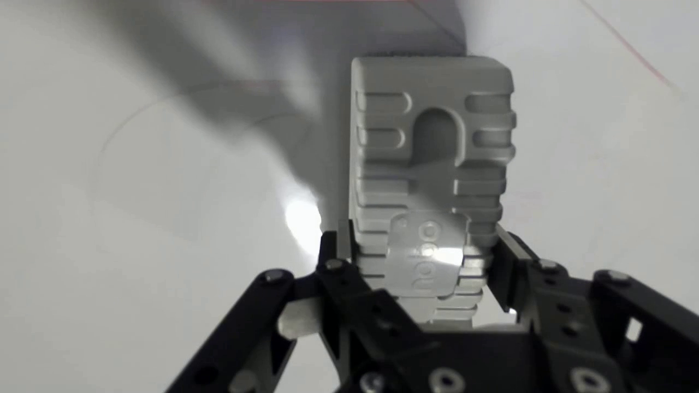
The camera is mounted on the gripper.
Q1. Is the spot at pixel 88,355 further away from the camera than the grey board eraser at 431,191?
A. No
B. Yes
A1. B

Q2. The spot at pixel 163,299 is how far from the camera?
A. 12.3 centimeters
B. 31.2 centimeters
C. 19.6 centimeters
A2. C

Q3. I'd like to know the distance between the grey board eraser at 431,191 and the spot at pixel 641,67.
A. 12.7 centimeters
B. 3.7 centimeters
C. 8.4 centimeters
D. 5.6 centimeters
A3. A

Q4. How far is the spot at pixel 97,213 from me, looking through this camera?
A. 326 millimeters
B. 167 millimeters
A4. B

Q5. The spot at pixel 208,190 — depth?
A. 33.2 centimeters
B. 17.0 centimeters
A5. B

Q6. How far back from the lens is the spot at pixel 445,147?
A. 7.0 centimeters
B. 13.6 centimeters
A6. B

